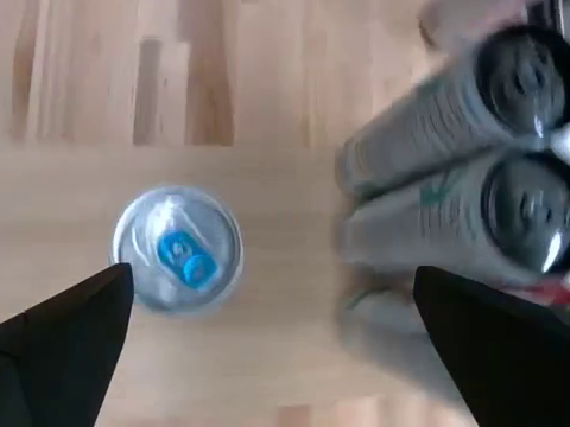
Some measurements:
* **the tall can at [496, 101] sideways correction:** 9.5 centimetres right
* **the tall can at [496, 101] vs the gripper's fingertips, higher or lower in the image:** higher
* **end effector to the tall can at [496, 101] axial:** 7.3 centimetres
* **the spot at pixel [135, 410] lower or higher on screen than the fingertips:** lower
